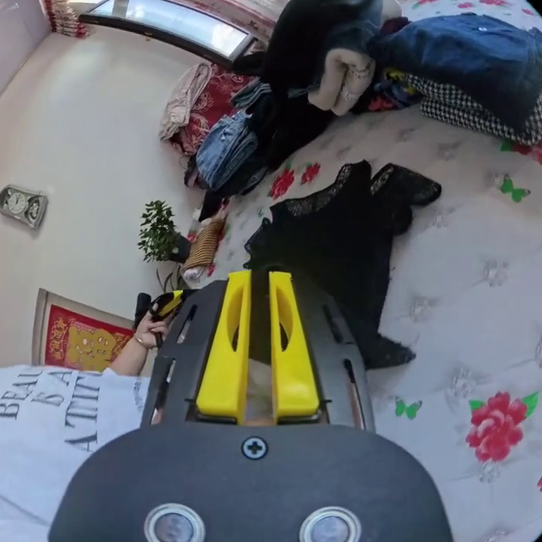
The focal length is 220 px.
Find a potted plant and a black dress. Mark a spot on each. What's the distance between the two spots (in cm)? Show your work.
Potted plant: at (160, 240), depth ≈ 145.9 cm
Black dress: at (367, 222), depth ≈ 40.2 cm
Difference in the image plane ≈ 86.0 cm
Depth difference = 145.9 - 40.2 = 105.7 cm
Total distance = √(difference in the image plane² + depth difference²) = √(86.0² + 105.7²) = 136.3 cm
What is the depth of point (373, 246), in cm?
37.6
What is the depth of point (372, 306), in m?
0.344
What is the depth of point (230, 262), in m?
0.979
